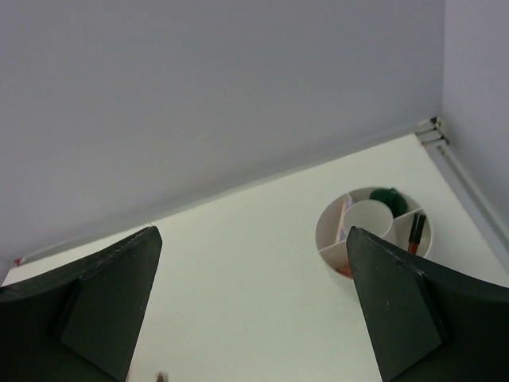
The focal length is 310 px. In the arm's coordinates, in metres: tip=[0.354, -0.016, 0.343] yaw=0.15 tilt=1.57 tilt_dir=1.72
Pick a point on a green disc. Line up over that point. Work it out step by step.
Green disc: at (387, 196)
Where the gripper would land: (363, 374)
Offset right in the image ≈ 0.088 m
Offset up in the image ≈ 0.197 m
Image right, in the arm's axes = (cos(yaw), sin(yaw)) = (cos(0.15), sin(0.15)) = (0.989, 0.149)
Image up, in the arm's axes = (-sin(yaw), cos(yaw)) = (-0.149, 0.989)
Move = offset right × image right + offset up × image up = 0.088 × (0.989, 0.149) + 0.197 × (-0.149, 0.989) = (0.058, 0.208) m
Target = tip + move = (0.354, -0.016) + (0.058, 0.208) = (0.412, 0.192) m
Length of the move = √(0.058² + 0.208²) = 0.216 m
Lined up to begin with (within 0.02 m)? 0.216 ≥ 0.02, so no
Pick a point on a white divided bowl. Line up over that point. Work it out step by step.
White divided bowl: at (320, 232)
Where the gripper would land: (363, 374)
Offset right in the image ≈ -0.012 m
Offset up in the image ≈ 0.165 m
Image right, in the arm's axes = (cos(yaw), sin(yaw)) = (cos(0.15), sin(0.15)) = (0.989, 0.149)
Image up, in the arm's axes = (-sin(yaw), cos(yaw)) = (-0.149, 0.989)
Move = offset right × image right + offset up × image up = -0.012 × (0.989, 0.149) + 0.165 × (-0.149, 0.989) = (-0.036, 0.161) m
Target = tip + move = (0.354, -0.016) + (-0.036, 0.161) = (0.318, 0.145) m
Length of the move = √((-0.036)² + 0.161²) = 0.165 m
Lined up to begin with (within 0.02 m)? 0.165 ≥ 0.02, so no
